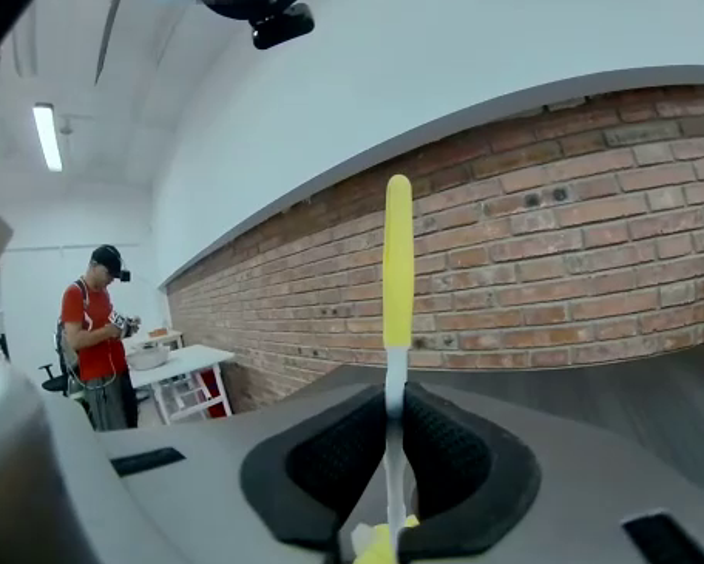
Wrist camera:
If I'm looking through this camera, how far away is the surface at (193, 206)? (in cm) 154.7 centimeters.
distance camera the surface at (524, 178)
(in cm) 44.7 centimeters.
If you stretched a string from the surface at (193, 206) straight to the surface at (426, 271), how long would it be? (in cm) 172.2 centimeters.
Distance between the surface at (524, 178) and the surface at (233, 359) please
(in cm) 191.1 centimeters.
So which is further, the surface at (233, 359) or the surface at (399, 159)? The surface at (233, 359).
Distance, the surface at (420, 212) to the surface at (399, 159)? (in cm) 19.1 centimeters.
